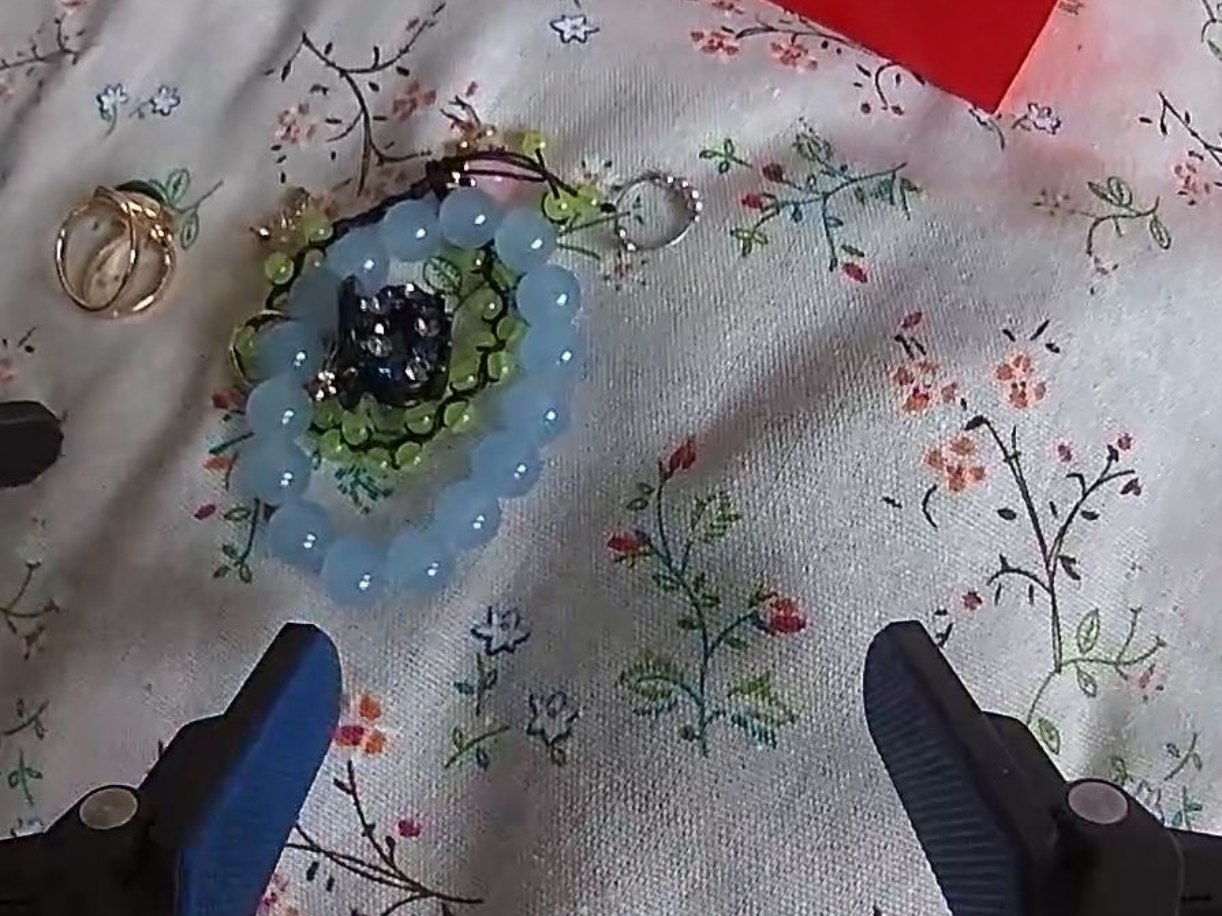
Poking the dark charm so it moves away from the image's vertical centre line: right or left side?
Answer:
right
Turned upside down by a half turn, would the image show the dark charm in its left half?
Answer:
no
